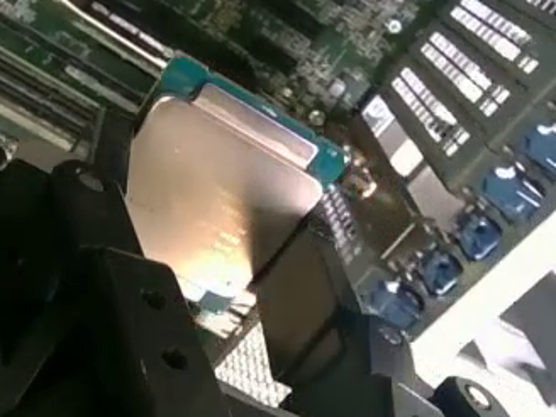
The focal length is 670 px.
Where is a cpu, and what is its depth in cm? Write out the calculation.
Pixel: (222, 187)
Endpoints: (131, 139), (288, 236)
Apparent size = sqrt((288 - 131)^2 + (236 - 139)^2) = 185 px
Actual size ≈ 4.2 cm
Distance from the camera = focal length * actual size / apparent size = 670 * 4.2 / 185 = 15.2 cm
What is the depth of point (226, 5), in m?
0.321
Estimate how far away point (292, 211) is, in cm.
15.2
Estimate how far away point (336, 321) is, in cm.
12.6
